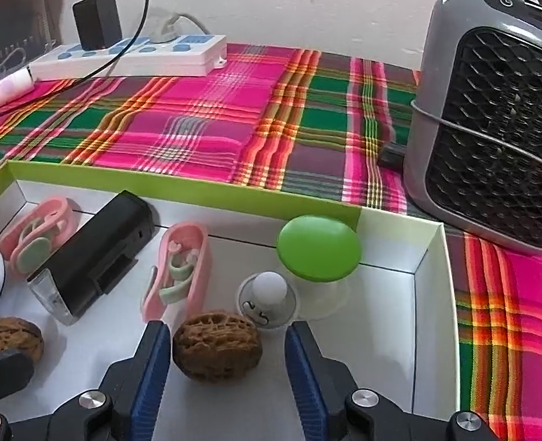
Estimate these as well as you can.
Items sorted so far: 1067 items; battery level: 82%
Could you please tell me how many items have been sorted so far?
So far, 1067 items have been sorted.
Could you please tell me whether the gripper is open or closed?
The gripper is open, with its two fingers apart.
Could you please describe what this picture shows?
A white box with a green rim holds a round brown object, pink clip-like items, a black item and a green-topped piece, with dark gripper fingers reaching in, and it sits on a colourful plaid cloth beside a grey device with a mesh front.
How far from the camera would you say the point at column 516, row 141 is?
approx. 13.8 cm
